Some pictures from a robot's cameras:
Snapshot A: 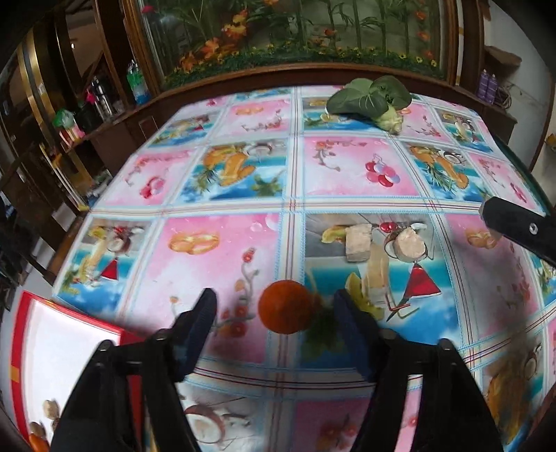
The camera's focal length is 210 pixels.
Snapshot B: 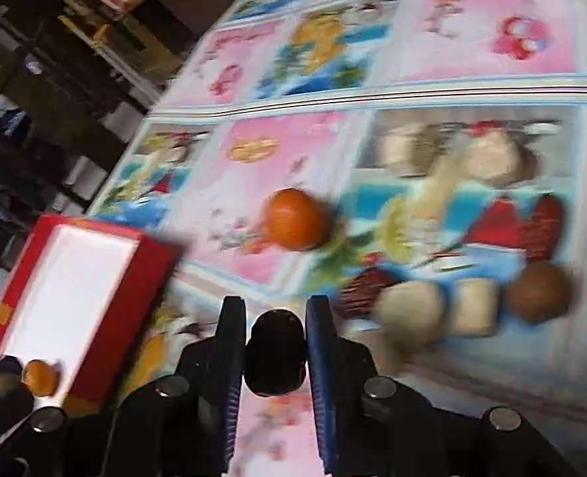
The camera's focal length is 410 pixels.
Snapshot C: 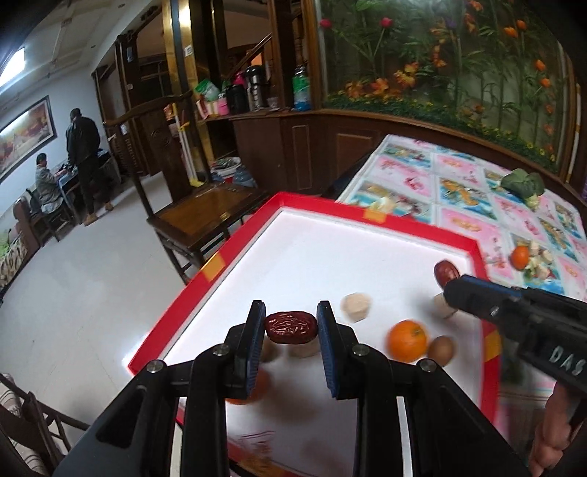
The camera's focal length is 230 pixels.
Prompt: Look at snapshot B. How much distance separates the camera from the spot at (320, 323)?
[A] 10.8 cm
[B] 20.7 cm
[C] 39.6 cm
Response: A

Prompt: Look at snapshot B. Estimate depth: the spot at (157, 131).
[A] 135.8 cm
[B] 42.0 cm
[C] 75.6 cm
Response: B

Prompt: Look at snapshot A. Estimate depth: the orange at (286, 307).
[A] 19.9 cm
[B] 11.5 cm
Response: B

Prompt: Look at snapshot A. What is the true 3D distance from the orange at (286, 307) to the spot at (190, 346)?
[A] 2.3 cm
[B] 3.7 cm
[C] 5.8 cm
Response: C

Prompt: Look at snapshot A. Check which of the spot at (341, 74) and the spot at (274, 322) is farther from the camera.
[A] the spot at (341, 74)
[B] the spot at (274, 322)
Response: A

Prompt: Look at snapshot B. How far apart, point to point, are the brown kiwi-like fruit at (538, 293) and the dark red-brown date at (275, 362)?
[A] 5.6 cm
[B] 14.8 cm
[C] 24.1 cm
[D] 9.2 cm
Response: D

